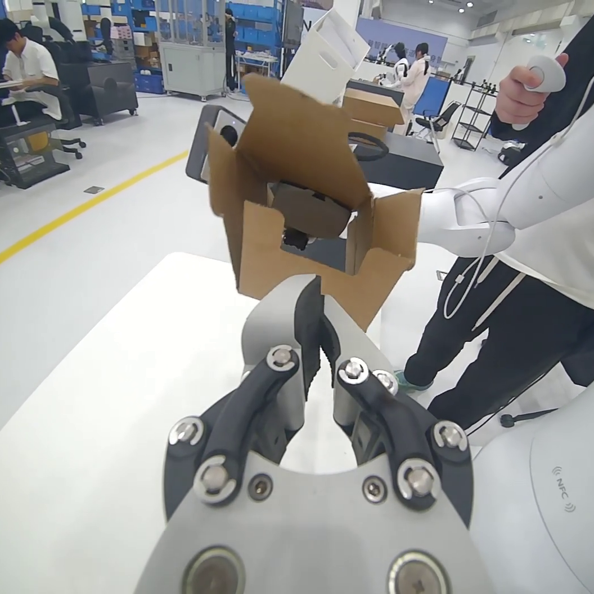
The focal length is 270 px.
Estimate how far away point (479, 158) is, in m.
5.204
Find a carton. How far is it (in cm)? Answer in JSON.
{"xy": [372, 112], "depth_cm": 96.8}
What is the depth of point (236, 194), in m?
0.148
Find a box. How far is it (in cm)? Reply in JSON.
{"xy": [332, 50], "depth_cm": 88.6}
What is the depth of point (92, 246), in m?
1.666
